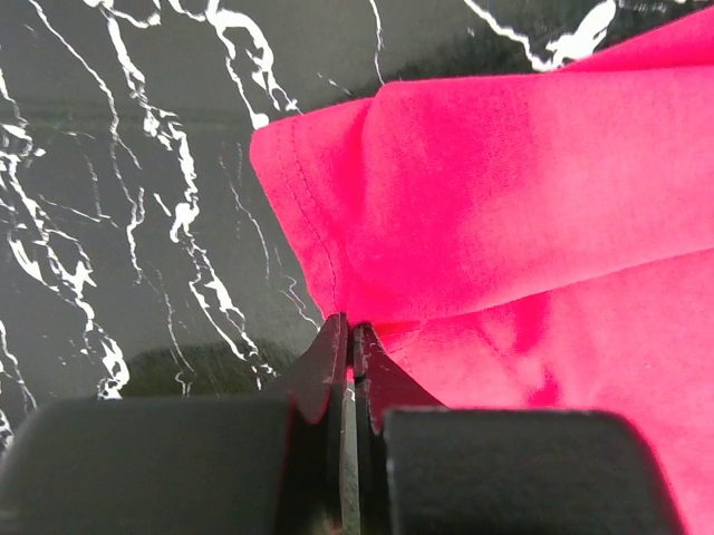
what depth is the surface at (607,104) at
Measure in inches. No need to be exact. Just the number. 5
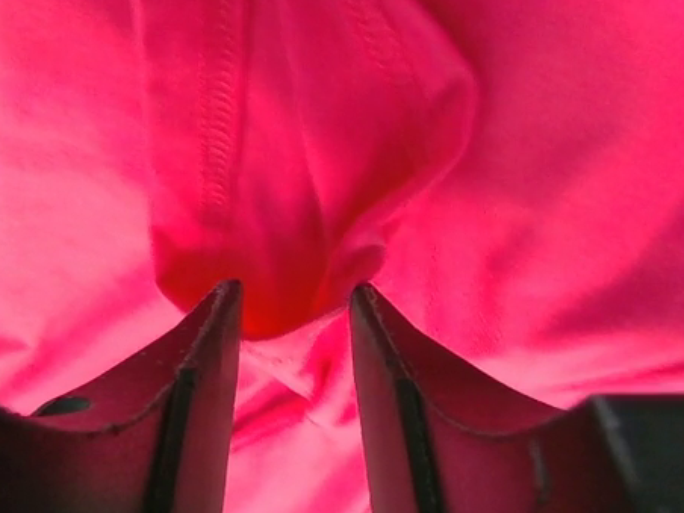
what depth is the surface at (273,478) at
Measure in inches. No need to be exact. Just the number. 11
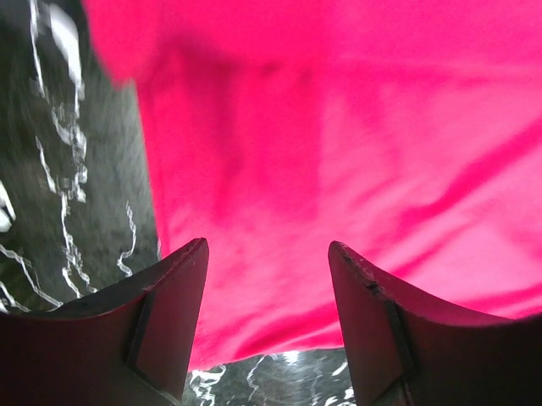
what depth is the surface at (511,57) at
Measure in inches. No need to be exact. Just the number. 6
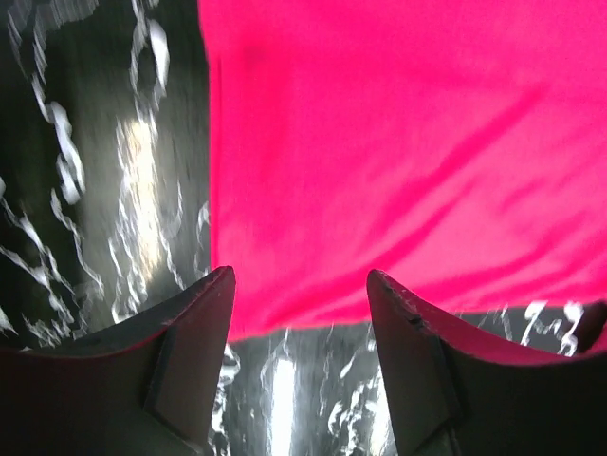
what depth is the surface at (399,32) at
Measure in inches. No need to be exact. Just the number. 9
